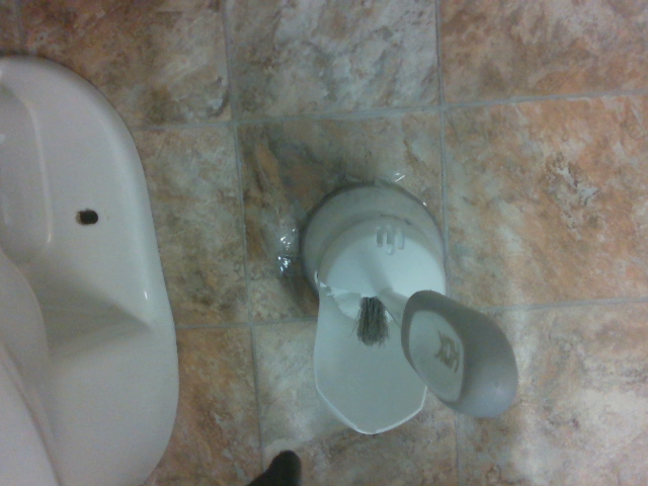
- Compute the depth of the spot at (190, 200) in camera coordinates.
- ~58.9 centimetres.
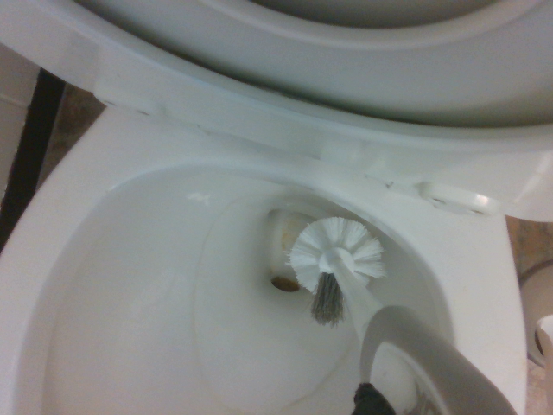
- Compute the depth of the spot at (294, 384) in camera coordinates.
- ~48.7 centimetres.
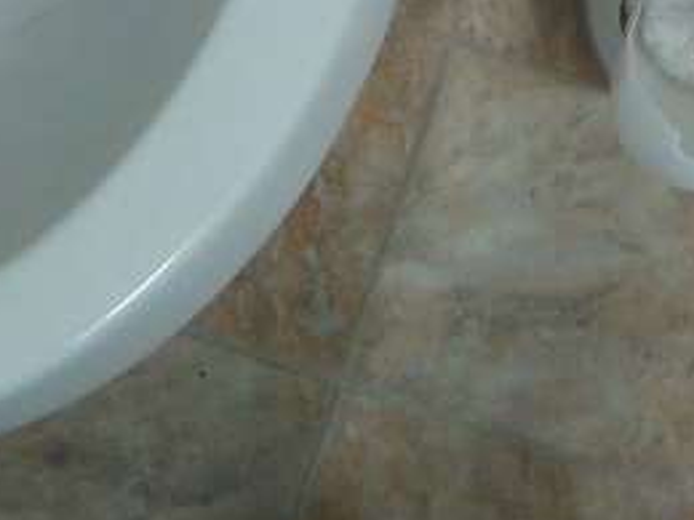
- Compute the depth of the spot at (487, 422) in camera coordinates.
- ~88.7 centimetres.
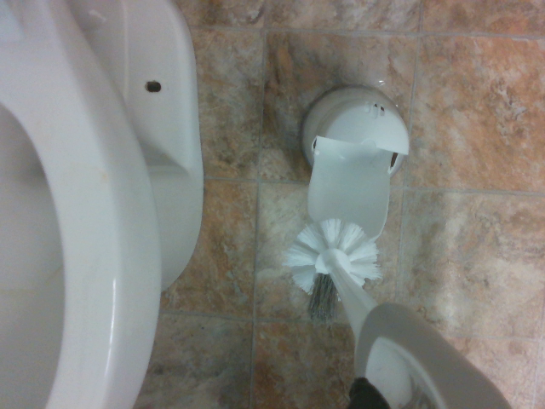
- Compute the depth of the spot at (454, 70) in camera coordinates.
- ~66.2 centimetres.
